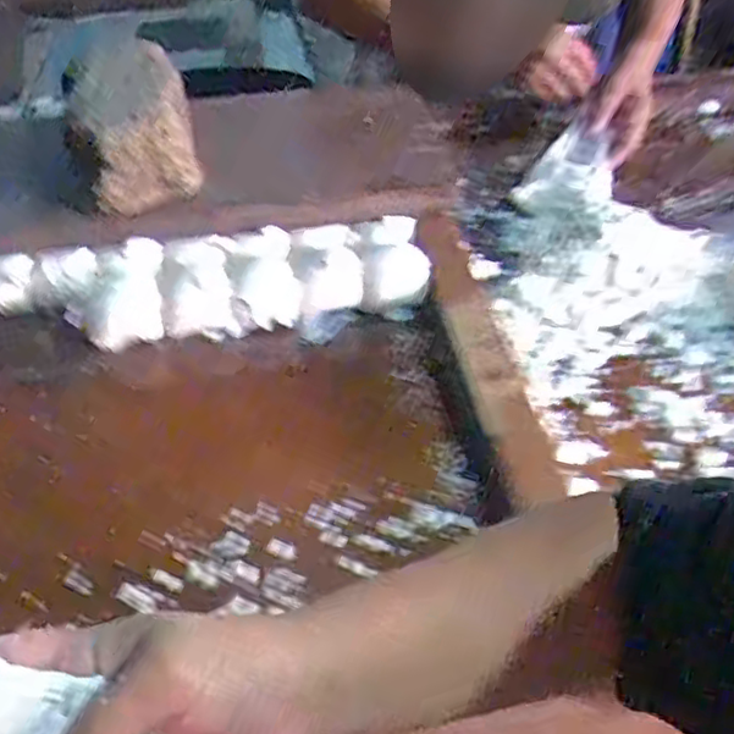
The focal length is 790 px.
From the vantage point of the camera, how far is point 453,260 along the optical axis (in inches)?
26.99

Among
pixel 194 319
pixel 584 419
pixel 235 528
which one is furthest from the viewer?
pixel 194 319

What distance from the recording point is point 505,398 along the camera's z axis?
1.922 ft

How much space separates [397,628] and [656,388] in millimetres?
366

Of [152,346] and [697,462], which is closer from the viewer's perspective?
[697,462]

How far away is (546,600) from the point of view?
0.334 meters

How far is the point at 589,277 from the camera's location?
0.692 metres

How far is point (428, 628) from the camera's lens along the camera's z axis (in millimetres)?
330

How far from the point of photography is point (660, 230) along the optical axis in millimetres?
734

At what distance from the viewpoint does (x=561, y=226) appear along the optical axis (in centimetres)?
74.4

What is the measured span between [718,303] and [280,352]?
1.229 ft

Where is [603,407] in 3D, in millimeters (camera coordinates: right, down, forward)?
(179, 30, 597)

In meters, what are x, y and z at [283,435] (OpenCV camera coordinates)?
(-0.063, 0.052, 0.592)

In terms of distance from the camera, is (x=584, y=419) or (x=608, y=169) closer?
(x=584, y=419)

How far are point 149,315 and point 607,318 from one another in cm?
38.4

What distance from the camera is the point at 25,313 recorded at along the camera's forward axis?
677mm

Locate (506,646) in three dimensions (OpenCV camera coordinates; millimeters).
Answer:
(58, 117, 329)

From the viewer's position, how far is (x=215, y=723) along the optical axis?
10.05 inches

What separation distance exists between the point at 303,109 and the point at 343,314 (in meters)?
0.278

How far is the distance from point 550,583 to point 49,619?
1.030ft

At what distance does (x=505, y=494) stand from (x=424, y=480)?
5.6 centimetres

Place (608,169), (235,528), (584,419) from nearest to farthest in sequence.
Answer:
1. (235,528)
2. (584,419)
3. (608,169)
